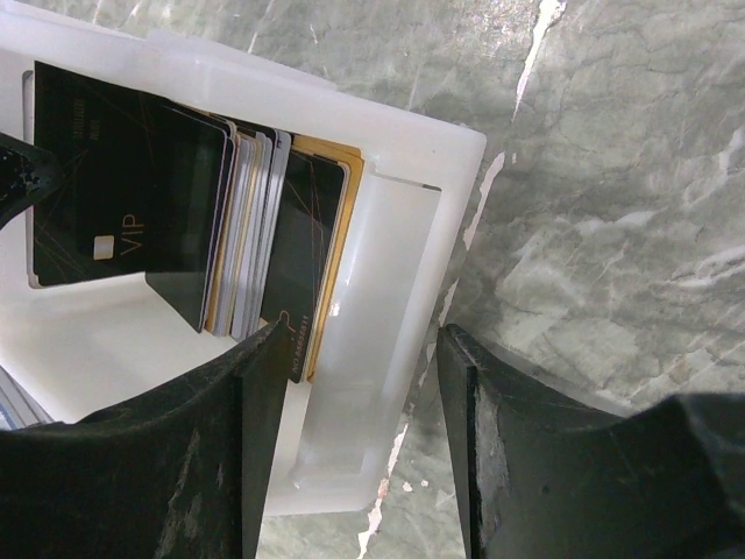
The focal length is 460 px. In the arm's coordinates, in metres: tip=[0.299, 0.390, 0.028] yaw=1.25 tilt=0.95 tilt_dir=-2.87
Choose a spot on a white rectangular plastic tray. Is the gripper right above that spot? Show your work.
White rectangular plastic tray: at (89, 346)
Where the gripper would land: (402, 318)
Offset right in the image ~ -0.107 m
Offset up in the image ~ -0.017 m
Image right, in the arm's axes = (cos(yaw), sin(yaw)) = (cos(1.25), sin(1.25)) = (0.315, 0.949)
Image up, in the arm's axes = (-sin(yaw), cos(yaw)) = (-0.949, 0.315)
Move = offset right * image right + offset up * image up = -0.107 * (0.315, 0.949) + (-0.017) * (-0.949, 0.315) = (-0.018, -0.107) m
New position = tip + move = (0.299, 0.390) + (-0.018, -0.107) = (0.281, 0.283) m
Distance to move = sqrt((-0.018)**2 + (-0.107)**2) = 0.109 m
Lined up (within 0.02 m)? 0.109 >= 0.02, so no
